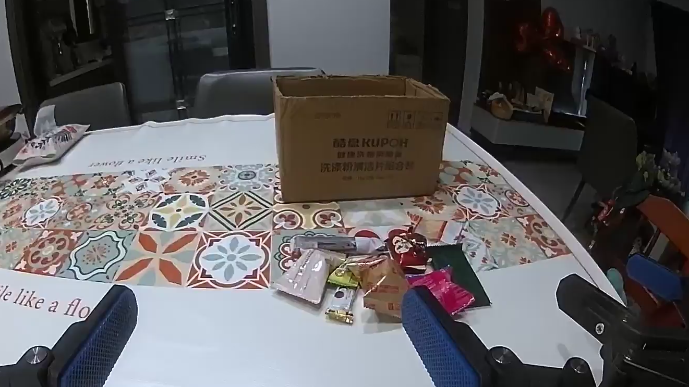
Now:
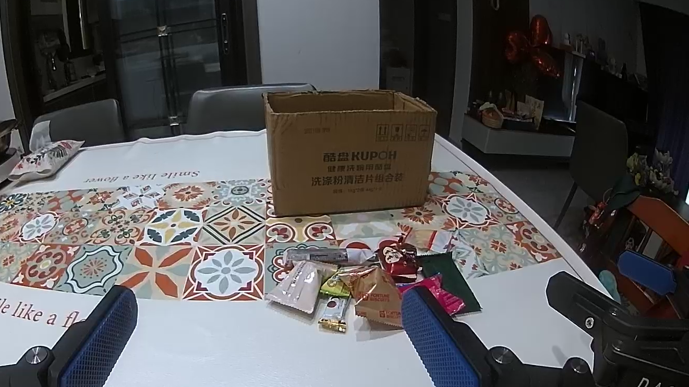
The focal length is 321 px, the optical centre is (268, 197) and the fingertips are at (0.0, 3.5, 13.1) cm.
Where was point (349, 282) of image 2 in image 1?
[357, 272]
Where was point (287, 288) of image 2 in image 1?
[293, 277]
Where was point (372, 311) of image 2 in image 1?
[380, 303]
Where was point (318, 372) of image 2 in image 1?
[322, 365]
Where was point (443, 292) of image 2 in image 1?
[453, 285]
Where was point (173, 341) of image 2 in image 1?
[176, 331]
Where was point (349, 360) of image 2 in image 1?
[354, 353]
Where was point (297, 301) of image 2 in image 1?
[304, 290]
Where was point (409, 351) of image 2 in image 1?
[410, 349]
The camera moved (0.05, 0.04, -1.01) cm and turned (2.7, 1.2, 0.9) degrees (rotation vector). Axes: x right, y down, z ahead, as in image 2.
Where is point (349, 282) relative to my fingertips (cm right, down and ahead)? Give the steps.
Same point in image 1: (357, 272)
Lens distortion: small
Without the rotation = (357, 272) rotated by (-2.7, -1.2, -0.9) degrees = (352, 286)
Parallax in y = 286 - 282 = 4 px, too small to triangulate
Depth ~ 31.1 cm
Right of the camera ~ 8.1 cm
Down from the camera ~ 8.6 cm
Offset = (right, down, depth) - fingertips = (8.1, 8.6, 31.1) - (0.0, 3.5, 13.1) = (8.1, 5.1, 18.0) cm
Between the fingers? no
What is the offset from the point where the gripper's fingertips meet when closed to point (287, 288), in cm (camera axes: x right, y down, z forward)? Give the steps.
Same point in image 1: (293, 277)
Lens distortion: small
Without the rotation = (293, 277) rotated by (-2.7, -1.2, -0.9) degrees = (288, 293)
Parallax in y = 293 - 288 = 5 px, too small to triangulate
Depth ~ 31.4 cm
Right of the camera ~ 1.8 cm
Down from the camera ~ 9.2 cm
Offset = (right, down, depth) - fingertips = (1.8, 9.2, 31.4) - (0.0, 3.5, 13.1) = (1.8, 5.7, 18.3) cm
Between the fingers? no
